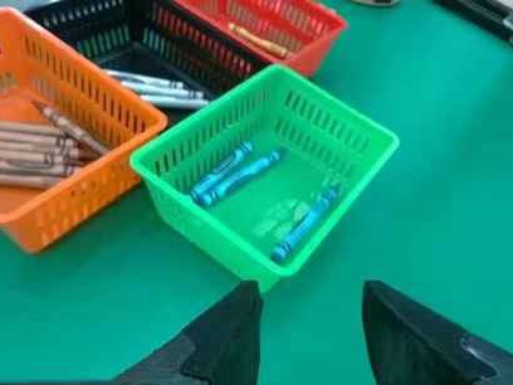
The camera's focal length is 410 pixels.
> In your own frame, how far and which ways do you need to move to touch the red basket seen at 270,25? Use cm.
Shift 1.4 centimetres left, 11.2 centimetres up and 37.1 centimetres forward.
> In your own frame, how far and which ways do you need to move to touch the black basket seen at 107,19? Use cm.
Shift 15.1 centimetres left, 10.6 centimetres up and 28.2 centimetres forward.
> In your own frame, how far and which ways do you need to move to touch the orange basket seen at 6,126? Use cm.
Shift 19.1 centimetres left, 2.8 centimetres up and 18.3 centimetres forward.
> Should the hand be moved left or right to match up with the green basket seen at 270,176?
Easy: left.
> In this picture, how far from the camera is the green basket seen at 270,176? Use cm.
Around 31.8 centimetres.
